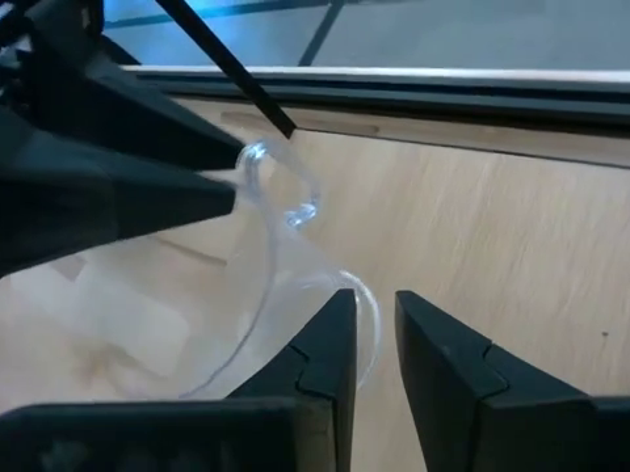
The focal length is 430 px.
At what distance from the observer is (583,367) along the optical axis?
143mm

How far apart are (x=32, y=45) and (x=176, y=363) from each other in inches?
8.69

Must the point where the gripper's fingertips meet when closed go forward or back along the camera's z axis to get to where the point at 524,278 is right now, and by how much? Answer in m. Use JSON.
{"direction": "forward", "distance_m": 0.056}

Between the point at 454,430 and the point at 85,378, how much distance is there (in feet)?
1.164

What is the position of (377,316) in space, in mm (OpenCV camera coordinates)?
(28, 36, 191)

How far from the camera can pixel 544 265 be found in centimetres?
16.3

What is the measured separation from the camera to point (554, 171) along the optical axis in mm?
175

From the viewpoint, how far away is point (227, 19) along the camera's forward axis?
2330 millimetres

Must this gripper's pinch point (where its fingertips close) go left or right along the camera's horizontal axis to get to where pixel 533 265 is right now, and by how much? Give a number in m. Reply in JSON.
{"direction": "right", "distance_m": 0.069}

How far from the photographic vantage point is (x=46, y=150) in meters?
0.123

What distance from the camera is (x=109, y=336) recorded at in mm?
354

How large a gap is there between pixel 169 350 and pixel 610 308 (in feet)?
0.896

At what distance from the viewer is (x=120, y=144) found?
6.38 inches

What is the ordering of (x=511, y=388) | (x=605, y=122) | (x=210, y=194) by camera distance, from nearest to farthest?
(x=511, y=388), (x=210, y=194), (x=605, y=122)

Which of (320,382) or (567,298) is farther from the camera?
(567,298)

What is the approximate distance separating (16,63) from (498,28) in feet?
4.555

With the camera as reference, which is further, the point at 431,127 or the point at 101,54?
the point at 431,127

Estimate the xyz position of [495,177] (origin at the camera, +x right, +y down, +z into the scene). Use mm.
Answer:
(81, -26, 188)

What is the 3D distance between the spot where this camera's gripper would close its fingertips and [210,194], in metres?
0.069

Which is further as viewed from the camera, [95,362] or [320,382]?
[95,362]

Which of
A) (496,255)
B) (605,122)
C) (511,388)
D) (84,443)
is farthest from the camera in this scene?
(605,122)

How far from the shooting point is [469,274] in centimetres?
17.7

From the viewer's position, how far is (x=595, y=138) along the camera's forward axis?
0.213 meters

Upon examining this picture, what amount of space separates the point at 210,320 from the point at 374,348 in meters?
0.154

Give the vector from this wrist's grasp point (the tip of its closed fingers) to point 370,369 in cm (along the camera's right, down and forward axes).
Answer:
(0.6, 3.9, 7.5)

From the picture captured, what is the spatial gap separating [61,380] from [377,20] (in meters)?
1.677

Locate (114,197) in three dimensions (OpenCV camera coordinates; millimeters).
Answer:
(-59, -11, 131)
